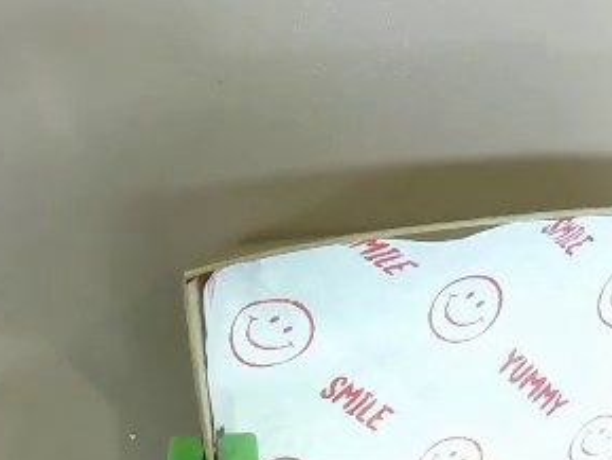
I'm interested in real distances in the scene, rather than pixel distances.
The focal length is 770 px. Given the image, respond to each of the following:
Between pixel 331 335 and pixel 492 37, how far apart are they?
0.070 m

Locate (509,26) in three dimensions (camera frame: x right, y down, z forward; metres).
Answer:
(0.042, -0.041, 0.150)

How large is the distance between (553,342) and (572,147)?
0.045 m

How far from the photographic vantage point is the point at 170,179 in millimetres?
149

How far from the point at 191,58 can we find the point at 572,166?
0.085 meters

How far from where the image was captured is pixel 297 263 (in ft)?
0.507

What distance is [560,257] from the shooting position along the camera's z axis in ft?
0.542

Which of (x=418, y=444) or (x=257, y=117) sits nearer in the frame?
(x=257, y=117)

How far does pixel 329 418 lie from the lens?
6.61 inches

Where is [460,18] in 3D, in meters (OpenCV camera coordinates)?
(0.031, -0.042, 0.147)

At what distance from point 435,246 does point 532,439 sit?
0.062 metres

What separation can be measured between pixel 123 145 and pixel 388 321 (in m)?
0.066

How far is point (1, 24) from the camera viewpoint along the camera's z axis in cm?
13.2

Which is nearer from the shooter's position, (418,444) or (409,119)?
(409,119)

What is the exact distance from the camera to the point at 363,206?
0.516 ft

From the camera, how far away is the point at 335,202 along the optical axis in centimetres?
15.6

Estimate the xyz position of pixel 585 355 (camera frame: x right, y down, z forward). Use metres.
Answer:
(0.068, 0.030, 0.176)

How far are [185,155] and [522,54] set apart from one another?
2.83 inches

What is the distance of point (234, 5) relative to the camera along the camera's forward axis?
13.9 centimetres

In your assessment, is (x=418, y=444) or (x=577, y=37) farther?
(x=418, y=444)

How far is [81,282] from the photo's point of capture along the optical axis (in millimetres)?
153
